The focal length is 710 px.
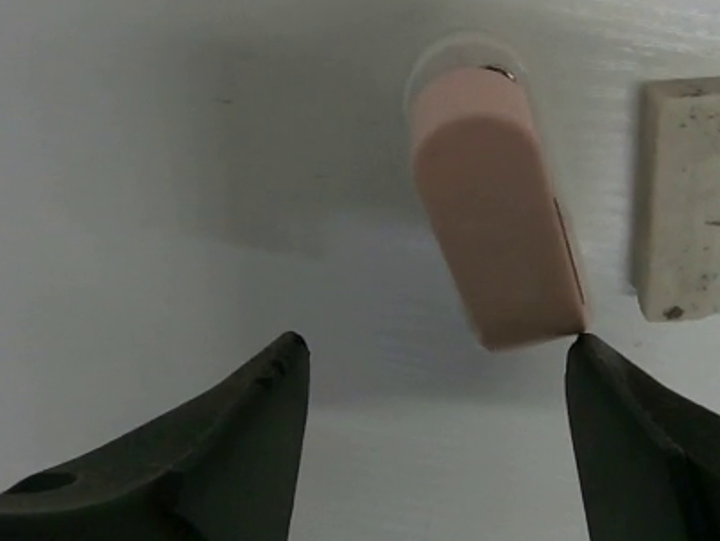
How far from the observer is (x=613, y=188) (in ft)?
0.495

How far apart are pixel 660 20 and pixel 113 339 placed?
0.499 ft

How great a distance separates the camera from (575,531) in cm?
20.9

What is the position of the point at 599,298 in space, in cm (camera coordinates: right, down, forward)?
(5.8, 0.7, 16.6)

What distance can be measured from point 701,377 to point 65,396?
0.561ft

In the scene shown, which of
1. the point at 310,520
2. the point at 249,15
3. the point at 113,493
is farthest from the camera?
the point at 310,520

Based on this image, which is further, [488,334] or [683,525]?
[488,334]

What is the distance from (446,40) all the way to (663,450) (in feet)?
0.300

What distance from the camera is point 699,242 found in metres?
0.143

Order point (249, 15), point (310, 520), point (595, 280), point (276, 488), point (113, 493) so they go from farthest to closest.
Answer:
point (310, 520) → point (595, 280) → point (249, 15) → point (276, 488) → point (113, 493)

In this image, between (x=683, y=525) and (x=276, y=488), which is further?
(x=276, y=488)

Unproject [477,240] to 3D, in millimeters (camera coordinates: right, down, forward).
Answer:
(21, -5, 123)

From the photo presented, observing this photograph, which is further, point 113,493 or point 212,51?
point 212,51

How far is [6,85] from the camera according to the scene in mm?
158

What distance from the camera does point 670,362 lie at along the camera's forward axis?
17.3 centimetres

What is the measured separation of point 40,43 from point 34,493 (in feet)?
0.363

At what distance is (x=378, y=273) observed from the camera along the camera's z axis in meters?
0.171

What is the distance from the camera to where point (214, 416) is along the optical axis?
3.96 inches

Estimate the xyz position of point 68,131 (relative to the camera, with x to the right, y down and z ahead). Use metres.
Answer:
(-0.064, -0.031, 0.162)

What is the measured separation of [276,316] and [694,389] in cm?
11.0

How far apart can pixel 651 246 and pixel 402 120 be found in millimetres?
61

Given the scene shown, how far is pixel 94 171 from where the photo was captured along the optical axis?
0.166 meters

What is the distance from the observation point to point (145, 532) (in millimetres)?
70
